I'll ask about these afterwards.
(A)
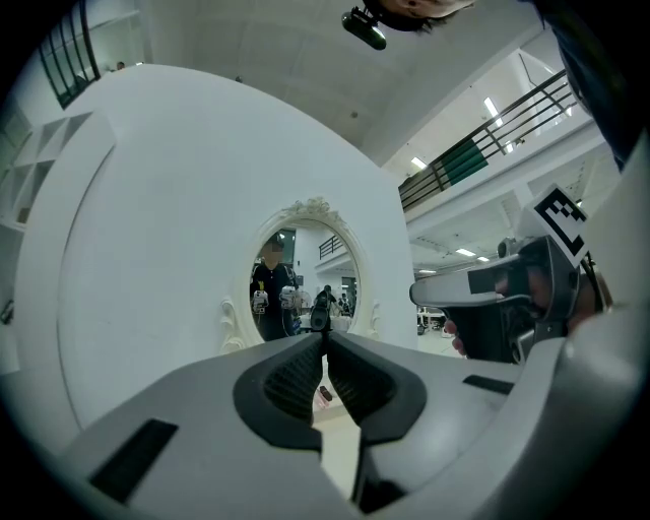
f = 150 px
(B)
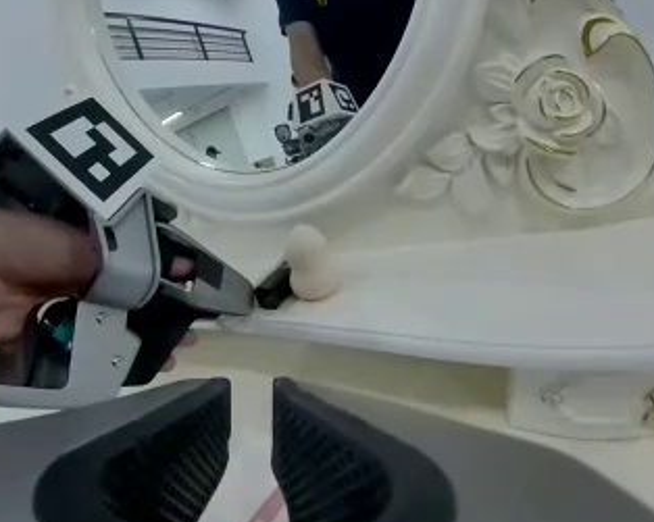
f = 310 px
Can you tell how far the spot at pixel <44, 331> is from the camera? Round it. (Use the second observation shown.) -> About 4 in.
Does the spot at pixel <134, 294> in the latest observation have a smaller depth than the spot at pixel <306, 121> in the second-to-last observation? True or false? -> True.
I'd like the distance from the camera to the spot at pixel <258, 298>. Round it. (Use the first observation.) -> About 21 in.
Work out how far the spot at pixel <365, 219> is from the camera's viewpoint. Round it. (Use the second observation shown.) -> About 12 in.
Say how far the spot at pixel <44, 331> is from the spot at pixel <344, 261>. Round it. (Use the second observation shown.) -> About 10 in.
